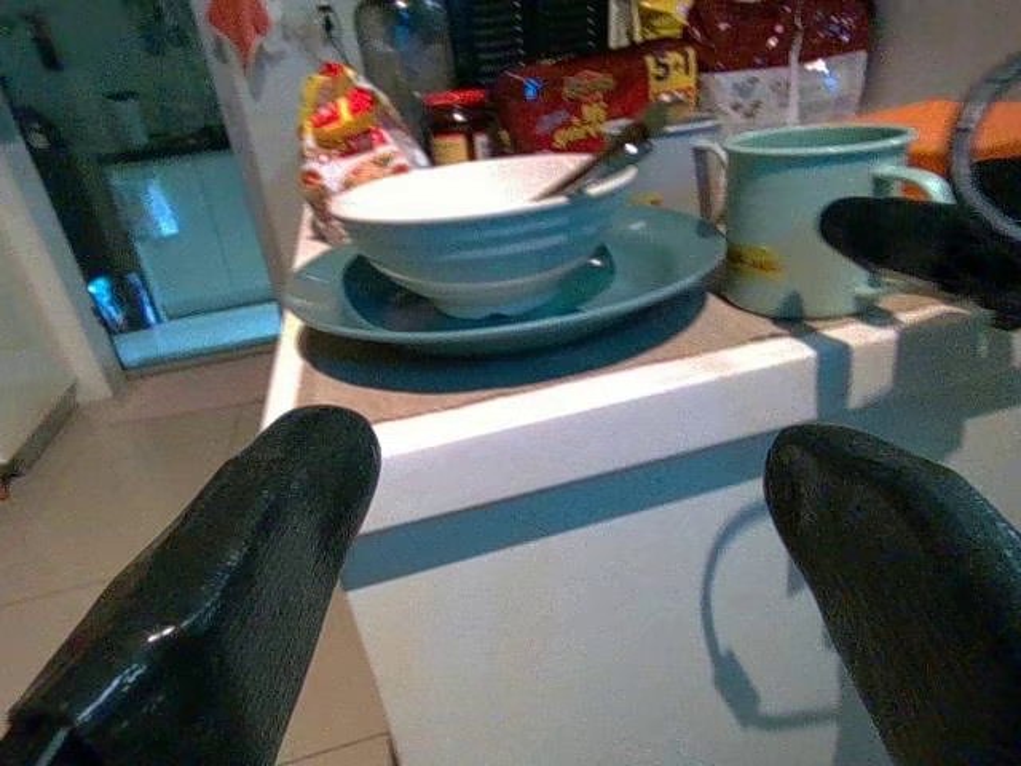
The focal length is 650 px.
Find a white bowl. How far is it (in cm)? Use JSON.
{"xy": [455, 232], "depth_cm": 27.2}
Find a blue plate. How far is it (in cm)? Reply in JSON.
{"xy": [658, 256], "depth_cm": 35.5}
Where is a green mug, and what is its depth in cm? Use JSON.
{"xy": [785, 171], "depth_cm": 28.0}
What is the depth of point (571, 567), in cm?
31.6
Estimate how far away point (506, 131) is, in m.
0.573
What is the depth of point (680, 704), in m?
0.390
